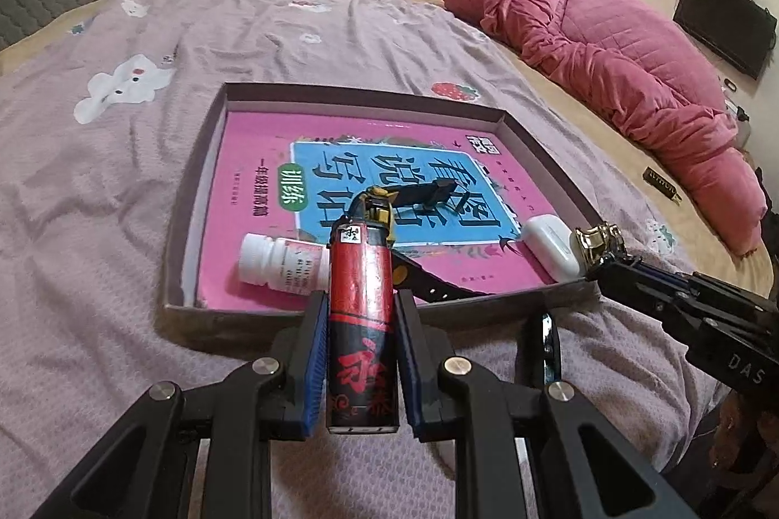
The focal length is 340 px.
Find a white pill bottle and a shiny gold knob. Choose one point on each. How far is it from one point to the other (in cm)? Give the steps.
White pill bottle: at (280, 264), depth ≈ 15.7 cm
Shiny gold knob: at (596, 242), depth ≈ 20.1 cm
Gap in the image plane ≈ 20.3 cm
Depth gap = 20.1 - 15.7 = 4.4 cm
Distance = sqrt(gap in the image plane^2 + depth gap^2) = sqrt(20.3^2 + 4.4^2) = 20.8 cm
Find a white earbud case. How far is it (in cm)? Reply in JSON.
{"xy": [551, 245], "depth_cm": 21.6}
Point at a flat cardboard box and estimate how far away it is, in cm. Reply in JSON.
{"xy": [360, 95], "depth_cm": 31.6}
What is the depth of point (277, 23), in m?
0.50
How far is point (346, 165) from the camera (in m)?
0.27
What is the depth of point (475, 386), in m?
0.07
